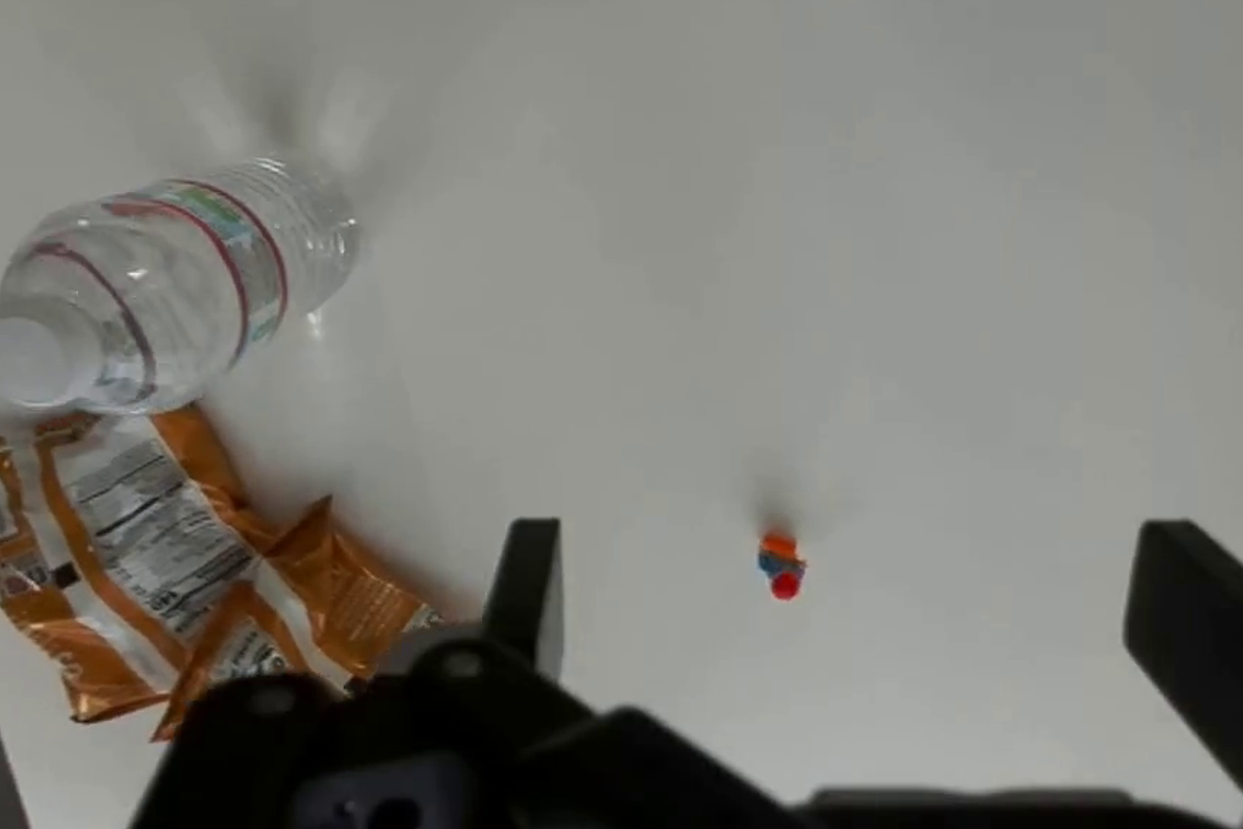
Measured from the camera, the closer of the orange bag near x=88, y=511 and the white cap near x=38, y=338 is the white cap.
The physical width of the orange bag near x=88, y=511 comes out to 12 centimetres.
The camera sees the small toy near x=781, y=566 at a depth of 48 centimetres.
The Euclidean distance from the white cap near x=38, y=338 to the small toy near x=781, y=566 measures 31 centimetres.
